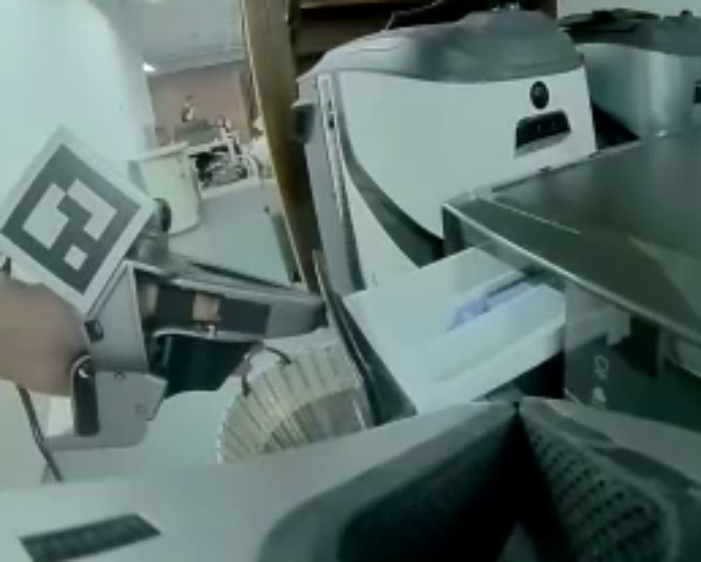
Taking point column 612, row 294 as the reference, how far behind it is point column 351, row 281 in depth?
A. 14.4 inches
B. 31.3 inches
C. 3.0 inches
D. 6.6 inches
B

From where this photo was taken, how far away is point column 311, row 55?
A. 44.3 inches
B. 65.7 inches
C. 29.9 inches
B

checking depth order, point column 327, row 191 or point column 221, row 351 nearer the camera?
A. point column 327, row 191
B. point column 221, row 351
B

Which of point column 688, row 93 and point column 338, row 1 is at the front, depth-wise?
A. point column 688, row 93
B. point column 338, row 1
A

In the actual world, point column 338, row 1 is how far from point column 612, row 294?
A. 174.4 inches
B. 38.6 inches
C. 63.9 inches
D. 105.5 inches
C

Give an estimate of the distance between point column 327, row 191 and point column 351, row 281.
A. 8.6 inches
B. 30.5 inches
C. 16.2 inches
A

